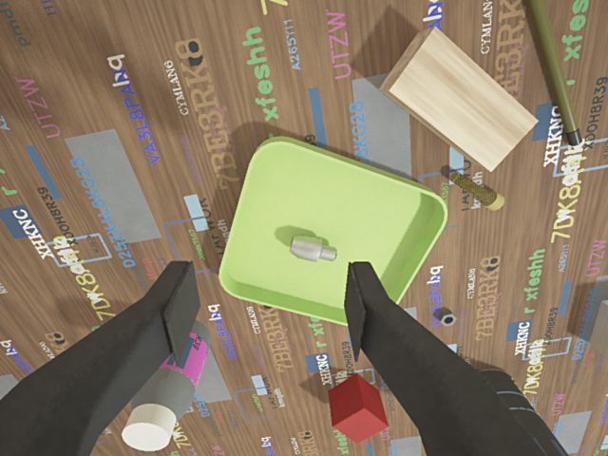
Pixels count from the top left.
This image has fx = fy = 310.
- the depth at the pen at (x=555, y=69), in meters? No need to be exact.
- I'd say 0.19m.
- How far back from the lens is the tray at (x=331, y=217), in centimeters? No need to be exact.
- Estimated at 24cm.
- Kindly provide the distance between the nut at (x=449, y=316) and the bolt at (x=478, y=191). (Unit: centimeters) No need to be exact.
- About 12cm, straight-line.
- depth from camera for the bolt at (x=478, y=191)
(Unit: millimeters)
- It's 224mm away.
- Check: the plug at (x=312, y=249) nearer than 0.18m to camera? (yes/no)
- no
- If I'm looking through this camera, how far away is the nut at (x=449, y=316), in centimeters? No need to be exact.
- The depth is 29cm.
